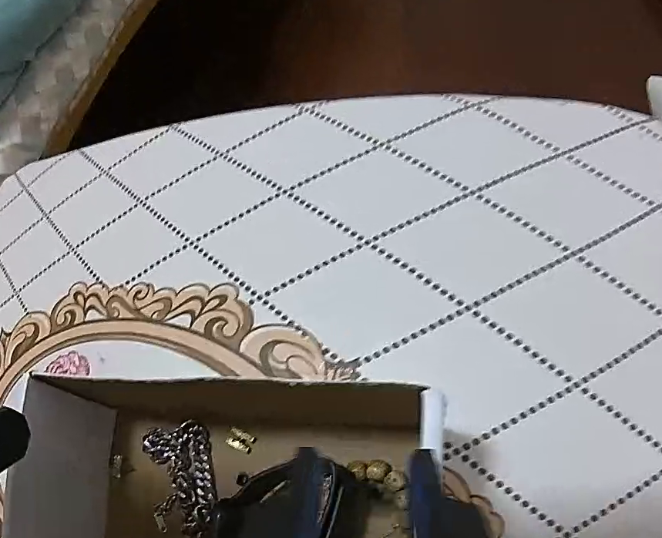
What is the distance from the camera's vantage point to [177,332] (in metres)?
0.25

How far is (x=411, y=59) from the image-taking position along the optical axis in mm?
966

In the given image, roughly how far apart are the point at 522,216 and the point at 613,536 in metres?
0.16

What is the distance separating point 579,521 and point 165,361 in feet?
0.73

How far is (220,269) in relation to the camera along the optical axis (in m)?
0.26

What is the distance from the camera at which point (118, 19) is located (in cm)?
57.3

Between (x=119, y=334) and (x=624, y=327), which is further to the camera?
(x=119, y=334)

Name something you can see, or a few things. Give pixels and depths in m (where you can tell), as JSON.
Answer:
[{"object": "counter", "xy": [444, 250], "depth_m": 0.235}, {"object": "box", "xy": [58, 497], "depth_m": 0.182}, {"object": "chain", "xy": [185, 474]}]

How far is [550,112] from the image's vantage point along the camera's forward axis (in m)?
0.26

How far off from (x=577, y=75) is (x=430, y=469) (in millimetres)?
1021

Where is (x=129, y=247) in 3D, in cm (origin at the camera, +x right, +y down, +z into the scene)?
(-13.1, -1.7, 29.0)

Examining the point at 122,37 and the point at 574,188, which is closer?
the point at 574,188

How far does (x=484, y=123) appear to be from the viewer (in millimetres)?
267

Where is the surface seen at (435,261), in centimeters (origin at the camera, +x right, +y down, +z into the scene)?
(5.2, -0.4, 23.3)

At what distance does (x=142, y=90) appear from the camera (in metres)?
1.15

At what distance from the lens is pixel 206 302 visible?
0.838ft

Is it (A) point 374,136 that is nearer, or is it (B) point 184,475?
(B) point 184,475

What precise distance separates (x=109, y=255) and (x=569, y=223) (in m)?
0.28
